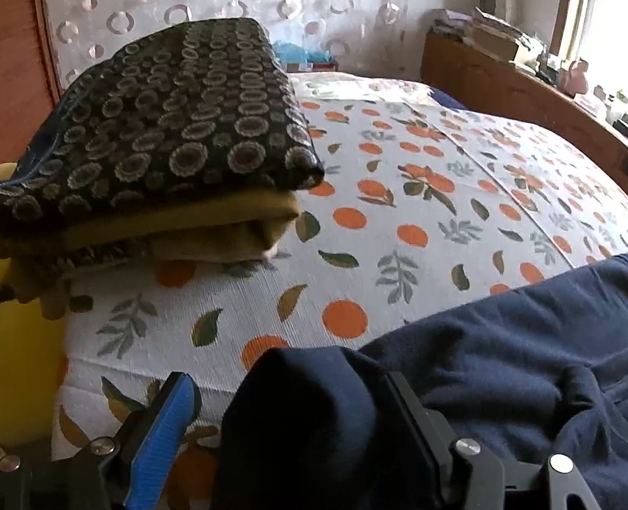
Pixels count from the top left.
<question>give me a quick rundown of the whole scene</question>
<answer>A bed covered in a white sheet with orange fruit and leaf prints fills most of the view, with a folded dark circle-patterned fabric on the left and navy cloth in front by the gripper jaws. Behind it, a wooden ledge on the right holds assorted clutter next to a bright window.</answer>
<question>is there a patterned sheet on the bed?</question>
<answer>Yes, the bed has a patterned sheet on it.</answer>
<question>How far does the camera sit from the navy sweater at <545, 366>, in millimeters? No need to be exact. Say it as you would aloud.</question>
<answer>one hundred thirty-two millimetres</answer>
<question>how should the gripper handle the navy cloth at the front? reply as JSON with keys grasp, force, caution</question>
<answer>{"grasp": "pinch a raised fold of the fabric", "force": "light to moderate", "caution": "lift slowly so it doesn't drag the sheet underneath"}</answer>
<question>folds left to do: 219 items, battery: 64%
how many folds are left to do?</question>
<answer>There are 219 items left to fold.</answer>
